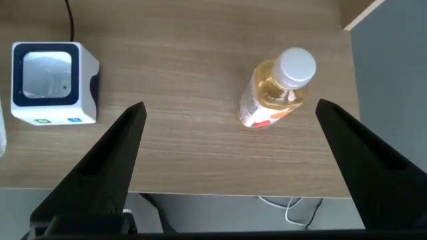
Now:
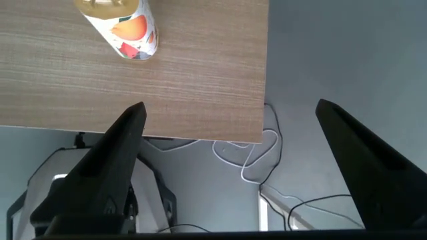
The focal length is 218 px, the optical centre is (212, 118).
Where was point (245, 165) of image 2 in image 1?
[289, 206]
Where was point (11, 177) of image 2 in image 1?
hidden
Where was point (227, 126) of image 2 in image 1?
[337, 184]
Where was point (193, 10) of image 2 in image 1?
hidden
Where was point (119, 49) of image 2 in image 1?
[256, 123]
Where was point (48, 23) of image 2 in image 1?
[179, 98]
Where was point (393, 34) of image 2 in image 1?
[415, 72]
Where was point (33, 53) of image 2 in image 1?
[168, 125]
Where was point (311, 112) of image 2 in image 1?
hidden
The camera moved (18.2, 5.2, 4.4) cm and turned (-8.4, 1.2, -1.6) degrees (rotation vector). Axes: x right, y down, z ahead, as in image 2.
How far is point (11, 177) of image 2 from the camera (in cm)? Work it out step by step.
Match in image 1: hidden, so can't triangulate
Depth by eye ~ 91.5 cm
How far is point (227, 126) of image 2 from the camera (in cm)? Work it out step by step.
Match in image 1: (337, 184)
Lens distortion: small
Without the rotation = (337, 184) rotated by (8.4, -1.2, 1.6) degrees = (326, 153)
Shift in x = 326 - 227 = 99 px
Pixels from centre = 326 - 212 = 114 px
Depth = (focal length * move right - pixels from centre * move ahead) / shift = (218 * 18.2 - 114 * 4.4) / 99 = (3967.6 - 501.6) / 99 = 3466 / 99 = 35.0 cm
